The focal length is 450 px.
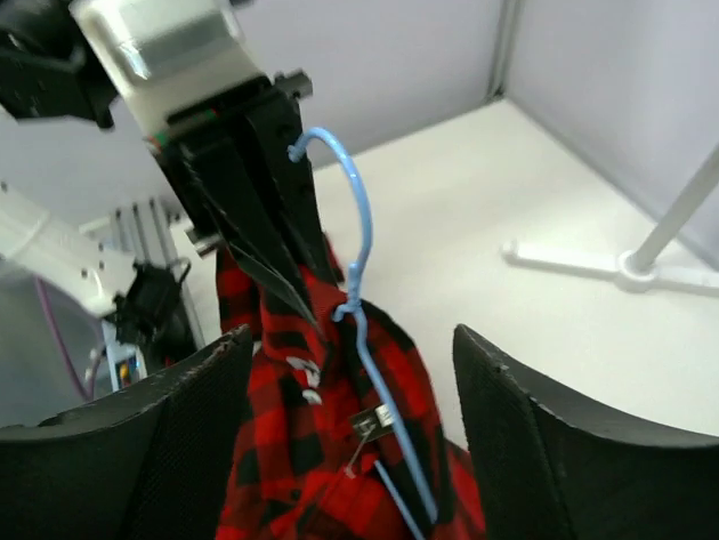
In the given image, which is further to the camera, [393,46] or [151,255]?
[393,46]

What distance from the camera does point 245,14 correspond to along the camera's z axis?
0.65 m

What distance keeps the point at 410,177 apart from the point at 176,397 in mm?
751

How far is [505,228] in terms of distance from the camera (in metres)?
0.72

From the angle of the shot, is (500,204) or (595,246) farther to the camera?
(500,204)

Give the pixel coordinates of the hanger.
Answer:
(362, 235)

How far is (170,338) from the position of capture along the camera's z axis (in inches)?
23.07

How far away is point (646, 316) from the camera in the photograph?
0.61 m

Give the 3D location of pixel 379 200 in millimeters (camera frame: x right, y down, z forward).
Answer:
(35, -120, 774)

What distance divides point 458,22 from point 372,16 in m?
0.18

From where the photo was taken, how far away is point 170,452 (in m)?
0.08

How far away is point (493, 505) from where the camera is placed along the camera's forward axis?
10.1 centimetres

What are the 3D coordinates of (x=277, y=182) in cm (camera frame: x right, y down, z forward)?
(-3.8, -4.1, 21.0)

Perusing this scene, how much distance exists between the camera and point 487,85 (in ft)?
3.17

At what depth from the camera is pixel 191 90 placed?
182mm

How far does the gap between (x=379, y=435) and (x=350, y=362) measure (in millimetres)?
44

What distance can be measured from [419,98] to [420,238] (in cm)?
35.6

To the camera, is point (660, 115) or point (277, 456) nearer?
point (277, 456)
